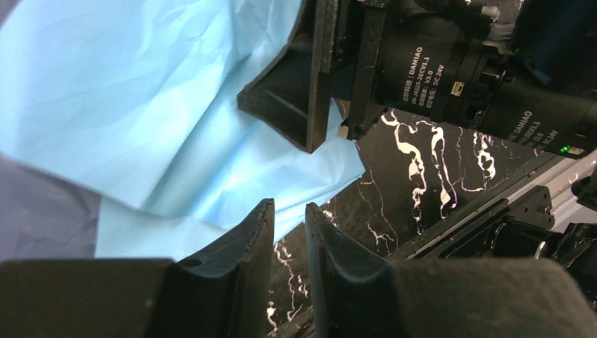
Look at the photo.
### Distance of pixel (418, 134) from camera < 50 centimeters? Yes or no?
yes

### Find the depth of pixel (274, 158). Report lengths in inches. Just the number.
10.8

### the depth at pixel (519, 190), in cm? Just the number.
40.9

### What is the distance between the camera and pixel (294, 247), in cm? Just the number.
30.4

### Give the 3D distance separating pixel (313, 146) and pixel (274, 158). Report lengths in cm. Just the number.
9.3

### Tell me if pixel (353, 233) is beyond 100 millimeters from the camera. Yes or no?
yes

